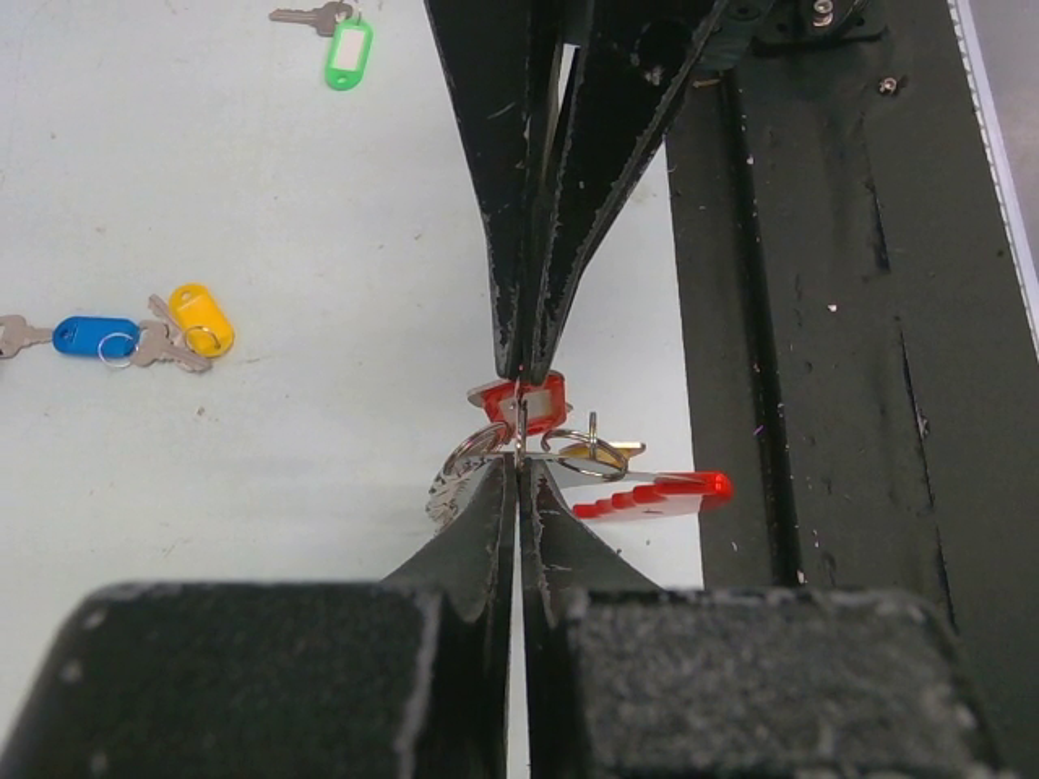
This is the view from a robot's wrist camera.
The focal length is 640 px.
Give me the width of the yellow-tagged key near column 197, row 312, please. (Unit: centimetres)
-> 2.1 cm
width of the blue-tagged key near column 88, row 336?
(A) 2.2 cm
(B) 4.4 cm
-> (A) 2.2 cm
